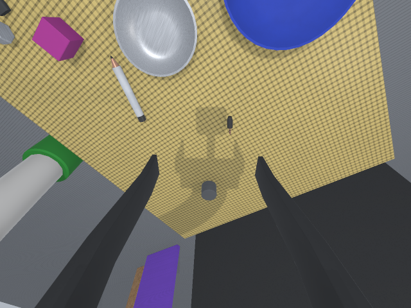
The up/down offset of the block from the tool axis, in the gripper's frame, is 10.5 cm up.
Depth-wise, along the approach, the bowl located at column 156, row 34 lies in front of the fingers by 17.1 cm.
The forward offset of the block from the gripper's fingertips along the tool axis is 14.0 cm.
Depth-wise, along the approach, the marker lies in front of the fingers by 16.8 cm.
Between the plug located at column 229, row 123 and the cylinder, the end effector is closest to the plug.
